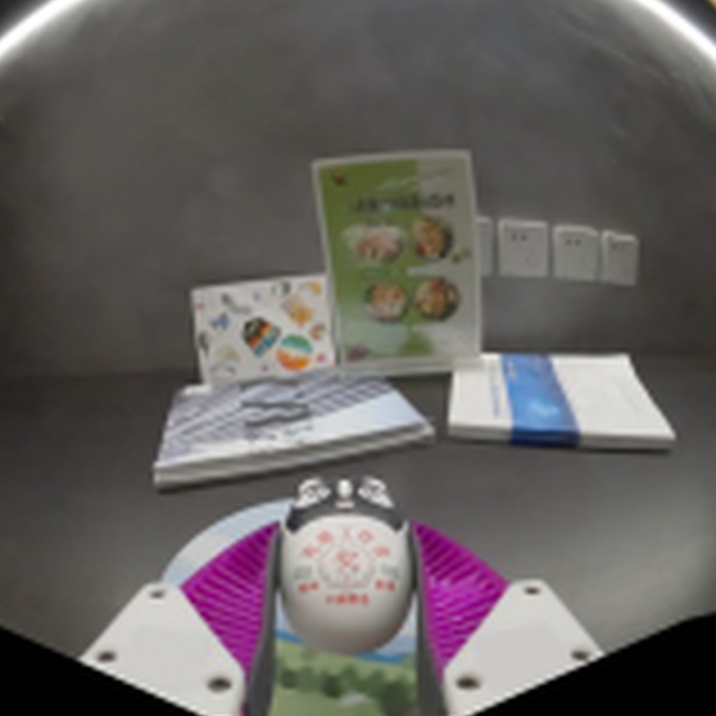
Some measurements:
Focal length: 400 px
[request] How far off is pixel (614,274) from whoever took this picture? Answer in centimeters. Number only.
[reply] 59.3
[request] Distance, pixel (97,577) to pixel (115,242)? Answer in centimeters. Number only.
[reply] 56.3
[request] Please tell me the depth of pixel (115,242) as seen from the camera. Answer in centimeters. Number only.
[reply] 58.4
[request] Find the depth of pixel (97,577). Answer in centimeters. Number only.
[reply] 23.6
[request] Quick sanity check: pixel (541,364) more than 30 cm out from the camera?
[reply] Yes
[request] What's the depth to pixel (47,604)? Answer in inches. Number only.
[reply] 7.6
